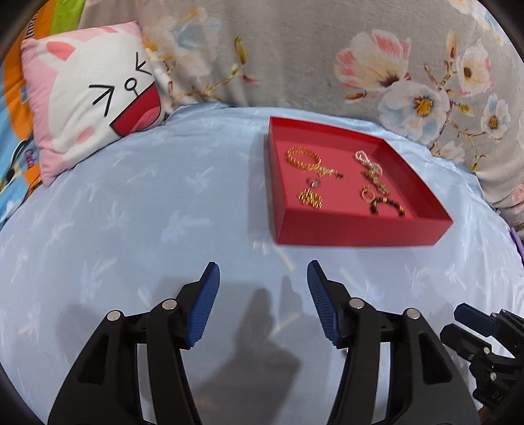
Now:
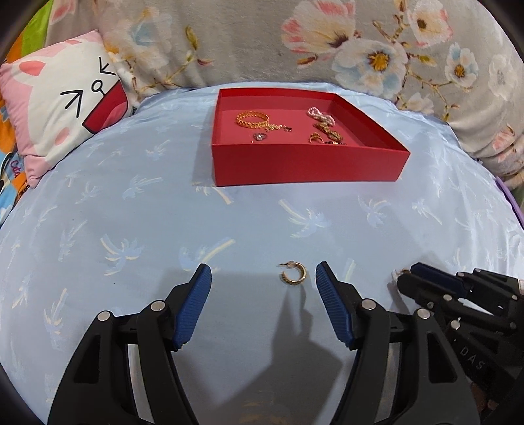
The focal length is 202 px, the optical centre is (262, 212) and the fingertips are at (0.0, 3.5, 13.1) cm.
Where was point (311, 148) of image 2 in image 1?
[373, 220]
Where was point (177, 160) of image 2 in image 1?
[226, 200]
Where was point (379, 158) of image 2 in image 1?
[425, 227]
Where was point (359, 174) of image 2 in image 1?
[405, 239]
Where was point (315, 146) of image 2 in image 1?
[376, 218]
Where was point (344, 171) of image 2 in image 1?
[394, 237]
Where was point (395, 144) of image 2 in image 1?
[439, 210]
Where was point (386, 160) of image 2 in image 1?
[431, 228]
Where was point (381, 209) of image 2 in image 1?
[422, 278]
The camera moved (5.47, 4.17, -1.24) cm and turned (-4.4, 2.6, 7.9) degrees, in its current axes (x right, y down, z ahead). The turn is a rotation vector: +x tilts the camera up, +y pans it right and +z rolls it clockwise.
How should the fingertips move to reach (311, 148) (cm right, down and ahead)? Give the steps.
In image 1: (373, 220)
Lens distortion: too large to triangulate
Depth by eye ≈ 18.3 cm
Right of the camera ≈ 4.7 cm
Down from the camera ≈ -6.2 cm
From the fingertips = (right, down, depth) − fingertips = (4.7, -6.2, 18.3) − (0.0, 3.5, 13.1) = (4.7, -9.7, 5.2) cm
Between the fingers? no
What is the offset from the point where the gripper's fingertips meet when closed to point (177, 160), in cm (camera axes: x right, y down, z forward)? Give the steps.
In image 1: (226, 200)
Lens distortion: too large to triangulate
Depth by eye ≈ 23.8 cm
Right of the camera ≈ -11.0 cm
Down from the camera ≈ -6.7 cm
From the fingertips = (right, down, depth) − fingertips = (-11.0, -6.7, 23.8) − (0.0, 3.5, 13.1) = (-11.0, -10.2, 10.7) cm
Between the fingers? no
